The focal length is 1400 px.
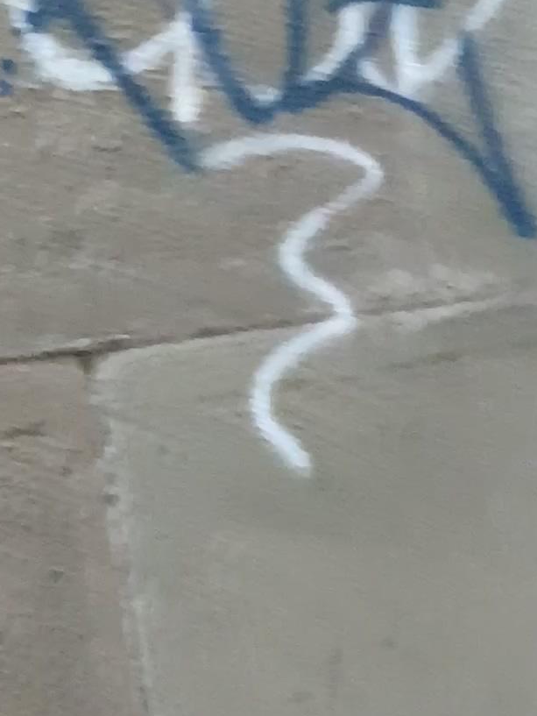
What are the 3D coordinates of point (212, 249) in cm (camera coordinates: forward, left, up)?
(142, 6, 11)

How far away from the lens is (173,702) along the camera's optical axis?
136 cm

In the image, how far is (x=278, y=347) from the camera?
1.48 m

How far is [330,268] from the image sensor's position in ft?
5.07

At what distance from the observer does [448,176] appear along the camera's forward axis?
5.67 feet

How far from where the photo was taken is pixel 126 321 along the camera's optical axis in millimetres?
1360

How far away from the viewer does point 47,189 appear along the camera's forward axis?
4.22ft

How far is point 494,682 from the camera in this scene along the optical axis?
1705 mm

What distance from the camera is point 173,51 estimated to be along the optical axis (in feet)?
4.64

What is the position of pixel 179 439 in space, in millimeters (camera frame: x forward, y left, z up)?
(1379, 88, -80)

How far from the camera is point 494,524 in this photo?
172cm
